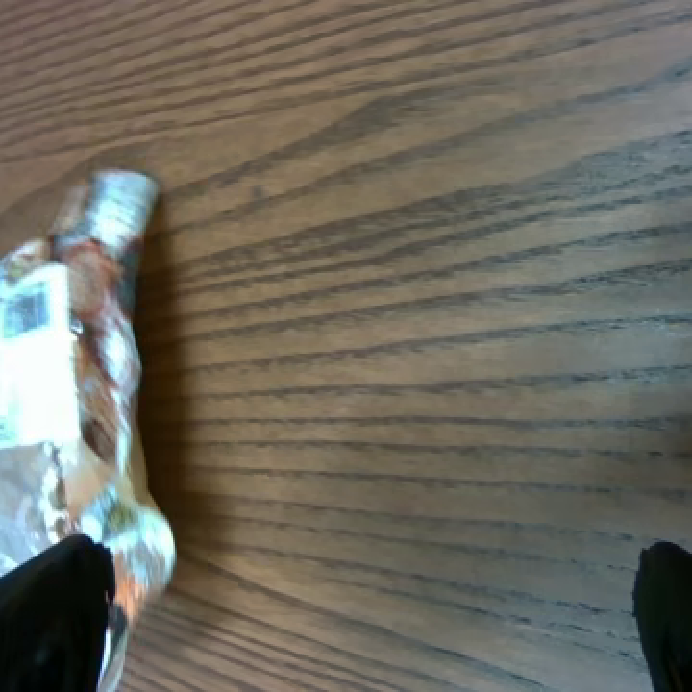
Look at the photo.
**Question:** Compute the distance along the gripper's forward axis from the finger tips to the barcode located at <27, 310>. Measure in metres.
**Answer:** 0.088

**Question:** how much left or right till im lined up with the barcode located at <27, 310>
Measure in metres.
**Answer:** 0.101 to the left

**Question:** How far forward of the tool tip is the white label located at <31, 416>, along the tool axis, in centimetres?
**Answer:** 7.4

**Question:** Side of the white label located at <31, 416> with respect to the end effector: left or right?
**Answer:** left

